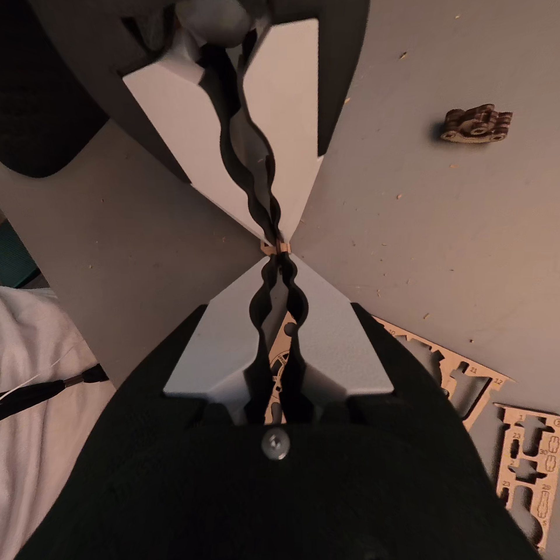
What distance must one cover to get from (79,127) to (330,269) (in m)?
0.22

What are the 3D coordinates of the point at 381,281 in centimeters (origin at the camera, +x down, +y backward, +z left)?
(0.1, -15.3, -6.6)

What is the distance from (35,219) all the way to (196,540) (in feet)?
0.92

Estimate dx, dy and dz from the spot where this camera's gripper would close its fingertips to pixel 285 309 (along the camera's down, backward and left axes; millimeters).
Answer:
(34, -13, -6)

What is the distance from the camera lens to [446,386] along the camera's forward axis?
14.3 cm

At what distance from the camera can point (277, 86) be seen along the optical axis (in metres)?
0.08

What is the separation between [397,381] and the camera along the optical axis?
67 millimetres

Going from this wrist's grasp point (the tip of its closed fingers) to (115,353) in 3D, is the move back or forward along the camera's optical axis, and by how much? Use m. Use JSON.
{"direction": "forward", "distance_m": 0.046}

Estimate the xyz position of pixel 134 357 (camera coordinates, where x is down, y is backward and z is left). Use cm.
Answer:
(6.4, -19.6, 12.1)

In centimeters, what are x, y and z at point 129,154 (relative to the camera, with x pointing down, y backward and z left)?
(-9.9, -18.5, 11.8)

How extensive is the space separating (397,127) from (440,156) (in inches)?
1.23

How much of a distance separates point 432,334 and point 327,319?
100 millimetres

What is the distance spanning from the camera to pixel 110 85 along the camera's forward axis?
3.01 inches

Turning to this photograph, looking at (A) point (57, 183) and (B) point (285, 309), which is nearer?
(B) point (285, 309)

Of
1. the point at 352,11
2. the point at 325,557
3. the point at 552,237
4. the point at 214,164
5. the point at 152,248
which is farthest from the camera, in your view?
the point at 152,248

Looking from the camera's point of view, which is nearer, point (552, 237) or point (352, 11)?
point (352, 11)

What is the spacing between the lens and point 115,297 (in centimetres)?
19.6

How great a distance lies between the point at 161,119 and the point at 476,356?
0.663ft

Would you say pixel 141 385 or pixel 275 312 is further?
pixel 275 312

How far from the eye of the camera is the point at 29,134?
18.1 cm

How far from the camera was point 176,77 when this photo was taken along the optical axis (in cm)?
7.5

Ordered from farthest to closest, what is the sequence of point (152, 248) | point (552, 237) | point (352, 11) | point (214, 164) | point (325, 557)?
1. point (152, 248)
2. point (552, 237)
3. point (214, 164)
4. point (352, 11)
5. point (325, 557)

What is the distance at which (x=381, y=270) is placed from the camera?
0.15 m

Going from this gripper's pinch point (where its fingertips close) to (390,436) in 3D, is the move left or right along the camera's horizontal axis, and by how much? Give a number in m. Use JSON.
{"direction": "right", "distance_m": 0.026}

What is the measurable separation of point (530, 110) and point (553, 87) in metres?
0.01

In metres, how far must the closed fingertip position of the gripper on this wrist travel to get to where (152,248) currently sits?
0.10

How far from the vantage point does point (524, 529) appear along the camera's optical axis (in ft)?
0.47
